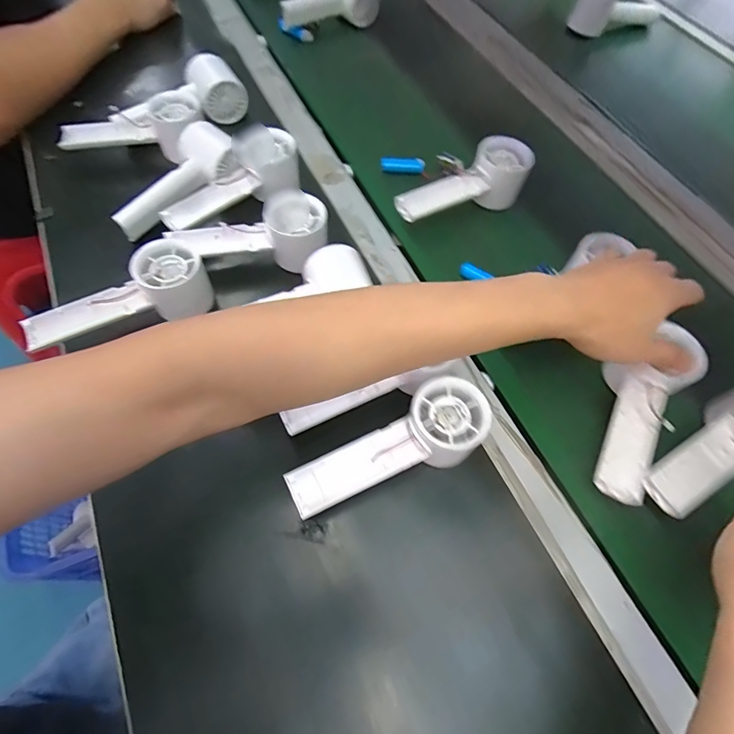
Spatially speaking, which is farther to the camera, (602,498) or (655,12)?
(655,12)

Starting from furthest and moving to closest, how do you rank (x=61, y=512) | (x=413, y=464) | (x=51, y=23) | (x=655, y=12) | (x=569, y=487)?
(x=61, y=512)
(x=655, y=12)
(x=51, y=23)
(x=569, y=487)
(x=413, y=464)

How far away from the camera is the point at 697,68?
2.743ft

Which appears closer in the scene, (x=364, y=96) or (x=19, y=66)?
(x=19, y=66)

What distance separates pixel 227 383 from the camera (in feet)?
0.720

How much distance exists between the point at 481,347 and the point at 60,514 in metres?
0.959

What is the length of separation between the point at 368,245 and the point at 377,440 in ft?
0.783

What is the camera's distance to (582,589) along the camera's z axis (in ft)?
1.037

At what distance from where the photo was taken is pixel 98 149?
18.85 inches

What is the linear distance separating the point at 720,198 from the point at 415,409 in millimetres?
1155

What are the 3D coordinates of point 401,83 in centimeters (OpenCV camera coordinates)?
(6.2, -51.2, 77.2)

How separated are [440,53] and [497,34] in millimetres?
97

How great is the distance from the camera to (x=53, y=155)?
1.622ft

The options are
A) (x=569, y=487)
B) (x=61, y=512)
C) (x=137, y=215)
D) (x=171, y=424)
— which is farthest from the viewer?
(x=61, y=512)

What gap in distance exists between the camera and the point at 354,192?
1.610ft

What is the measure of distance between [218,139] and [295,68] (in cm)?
32.6

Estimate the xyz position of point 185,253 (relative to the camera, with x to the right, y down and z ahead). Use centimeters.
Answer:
(-16.6, -10.4, 38.7)

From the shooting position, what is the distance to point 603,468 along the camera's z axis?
335 mm

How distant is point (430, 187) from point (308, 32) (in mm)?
386

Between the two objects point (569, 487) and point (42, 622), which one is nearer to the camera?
point (569, 487)

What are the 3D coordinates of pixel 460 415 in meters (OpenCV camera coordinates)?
(0.073, 0.038, 0.327)

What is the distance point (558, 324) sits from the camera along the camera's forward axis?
0.272 meters

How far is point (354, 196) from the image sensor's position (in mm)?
490
